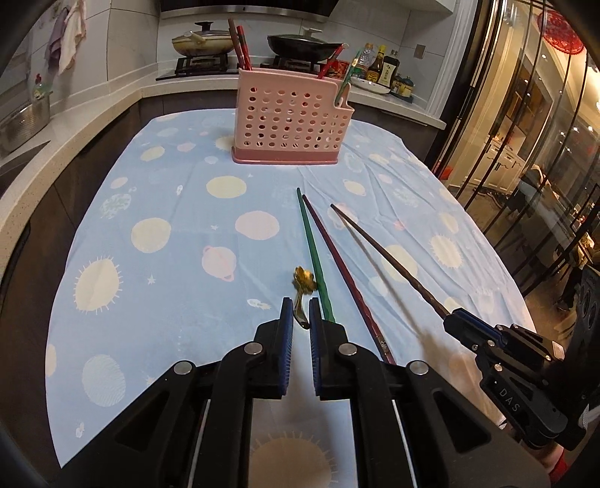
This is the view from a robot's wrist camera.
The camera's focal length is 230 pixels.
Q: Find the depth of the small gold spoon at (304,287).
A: ~0.211 meters
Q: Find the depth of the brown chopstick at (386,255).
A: ~0.265 meters
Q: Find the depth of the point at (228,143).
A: ~0.376 meters
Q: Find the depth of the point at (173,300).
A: ~0.179 meters
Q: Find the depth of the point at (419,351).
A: ~0.188 meters
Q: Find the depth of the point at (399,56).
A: ~1.023 meters
